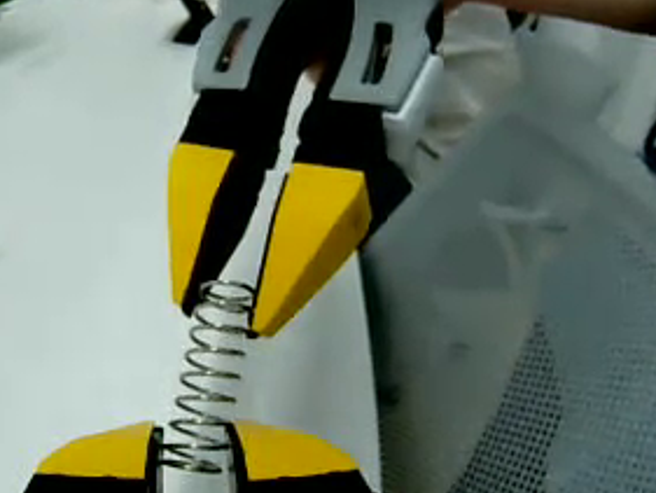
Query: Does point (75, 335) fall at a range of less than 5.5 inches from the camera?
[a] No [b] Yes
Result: a
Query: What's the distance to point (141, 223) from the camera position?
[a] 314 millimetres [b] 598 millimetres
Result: a
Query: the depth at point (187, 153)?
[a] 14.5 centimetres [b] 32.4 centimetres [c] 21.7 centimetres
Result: a
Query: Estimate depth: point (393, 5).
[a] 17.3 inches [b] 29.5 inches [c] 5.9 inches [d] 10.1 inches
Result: c
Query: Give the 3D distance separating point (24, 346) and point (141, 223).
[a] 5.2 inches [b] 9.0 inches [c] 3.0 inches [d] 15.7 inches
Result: a
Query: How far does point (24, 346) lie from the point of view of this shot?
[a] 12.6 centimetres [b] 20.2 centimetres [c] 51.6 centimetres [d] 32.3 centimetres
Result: b
